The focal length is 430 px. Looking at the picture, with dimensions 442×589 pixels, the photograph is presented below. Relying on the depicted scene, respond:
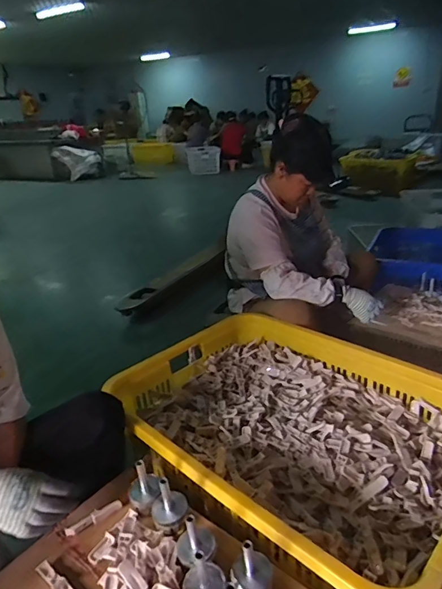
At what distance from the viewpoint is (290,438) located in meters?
0.987

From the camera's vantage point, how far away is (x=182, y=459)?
0.837 meters

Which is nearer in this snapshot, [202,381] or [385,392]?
[385,392]

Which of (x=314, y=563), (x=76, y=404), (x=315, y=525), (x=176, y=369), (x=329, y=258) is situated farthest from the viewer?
(x=329, y=258)

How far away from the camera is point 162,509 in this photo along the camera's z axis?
30.40 inches

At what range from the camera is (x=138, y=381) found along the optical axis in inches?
46.35

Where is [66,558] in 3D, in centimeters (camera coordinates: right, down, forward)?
(-26.0, 44.8, 73.9)

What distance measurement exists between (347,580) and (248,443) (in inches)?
15.33

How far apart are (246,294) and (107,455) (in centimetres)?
84.2

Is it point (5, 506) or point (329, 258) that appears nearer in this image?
point (5, 506)

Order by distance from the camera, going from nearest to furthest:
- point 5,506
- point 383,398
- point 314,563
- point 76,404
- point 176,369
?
point 314,563 < point 5,506 < point 76,404 < point 383,398 < point 176,369

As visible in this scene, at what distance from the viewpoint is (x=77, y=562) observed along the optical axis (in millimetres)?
732

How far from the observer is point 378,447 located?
3.103 ft

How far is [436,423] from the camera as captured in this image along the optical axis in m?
1.009

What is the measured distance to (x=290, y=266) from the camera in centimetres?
143.3

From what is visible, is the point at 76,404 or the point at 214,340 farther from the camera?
the point at 214,340

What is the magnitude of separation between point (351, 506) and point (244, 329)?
2.164ft

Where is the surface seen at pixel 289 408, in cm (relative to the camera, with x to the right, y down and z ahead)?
(17.5, 29.3, 109.5)

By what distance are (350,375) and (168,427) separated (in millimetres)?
518

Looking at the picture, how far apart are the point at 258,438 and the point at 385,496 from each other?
290 mm

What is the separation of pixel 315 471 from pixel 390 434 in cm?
22.0

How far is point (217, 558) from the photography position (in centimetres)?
73.9

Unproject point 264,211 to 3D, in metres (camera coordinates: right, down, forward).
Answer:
(0.153, -0.289, 1.486)
